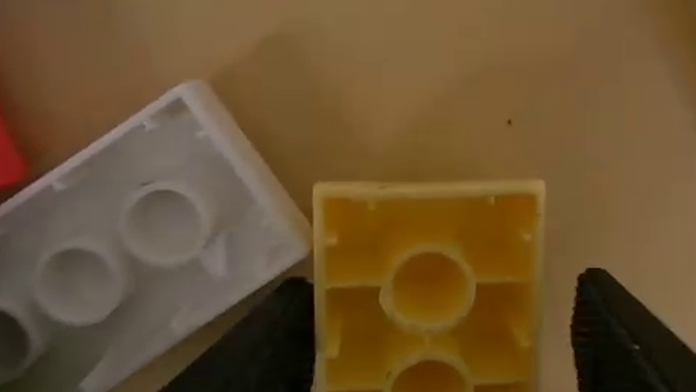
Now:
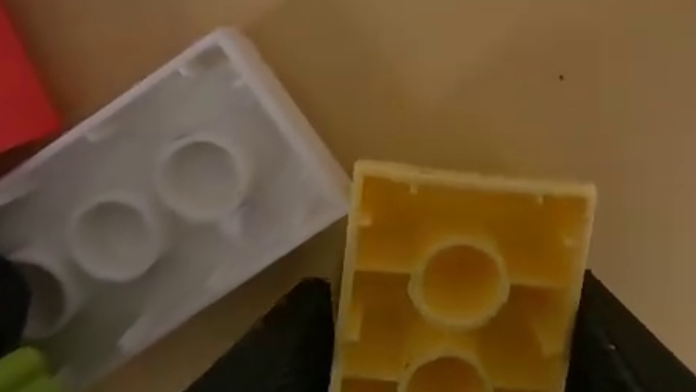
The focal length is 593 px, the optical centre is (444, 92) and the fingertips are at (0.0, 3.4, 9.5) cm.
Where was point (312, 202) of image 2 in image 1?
[273, 246]
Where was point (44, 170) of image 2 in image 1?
[11, 217]
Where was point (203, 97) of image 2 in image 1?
[166, 147]
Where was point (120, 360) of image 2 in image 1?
out of view
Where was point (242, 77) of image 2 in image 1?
[204, 129]
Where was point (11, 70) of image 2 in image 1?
out of view
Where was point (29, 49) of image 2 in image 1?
out of view
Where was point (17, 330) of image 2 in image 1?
out of view
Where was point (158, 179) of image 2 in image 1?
[122, 226]
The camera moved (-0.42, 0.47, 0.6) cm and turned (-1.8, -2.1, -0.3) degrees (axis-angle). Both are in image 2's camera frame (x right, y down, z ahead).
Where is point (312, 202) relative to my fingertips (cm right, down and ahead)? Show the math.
In image 1: (273, 246)
Lens distortion: small
With the camera's turn undone = (273, 246) rotated by (1.8, 2.1, 0.3) degrees = (297, 224)
Shift in y = 224 - 202 = 22 px
Pixels from centre = 224 - 92 = 132 px
Depth = (focal length × move down - pixels from centre × move ahead) / shift = (593 × 0.47 - 132 × 0.6) / 22 = (278.71 - 79.2) / 22 = 199.51 / 22 = 9.1 cm
Right of the camera = (x - centre x) × depth / focal length = (312 - 444) × 9.1 / 593 = -2.0 cm
Down from the camera = (y - centre y) × depth / focal length = (202 - 92) × 9.1 / 593 = 1.7 cm
From the fingertips = (right, down, depth) - fingertips = (-2.0, 1.7, 9.1) - (0.0, 3.4, 9.5) = (-2.0, -1.7, -0.4) cm
Would closing now pinch that exact spot? maybe
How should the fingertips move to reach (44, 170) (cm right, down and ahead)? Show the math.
In image 1: (11, 217)
Lens distortion: small
With the camera's turn undone = (11, 217) rotated by (1.8, 2.1, 0.3) degrees = (45, 193)
Shift in y = 193 - 170 = 23 px
Pixels from centre = 193 - 92 = 101 px
Depth = (focal length × move down - pixels from centre × move ahead) / shift = (593 × 0.47 - 101 × 0.6) / 23 = (278.71 - 60.6) / 23 = 218.11 / 23 = 9.5 cm
Right of the camera = (x - centre x) × depth / focal length = (44 - 444) × 9.5 / 593 = -6.4 cm
Down from the camera = (y - centre y) × depth / focal length = (170 - 92) × 9.5 / 593 = 1.2 cm
From the fingertips = (right, down, depth) - fingertips = (-6.4, 1.2, 9.5) - (0.0, 3.4, 9.5) = (-6.4, -2.2, 0.0) cm
Would closing now pinch that exact spot? no
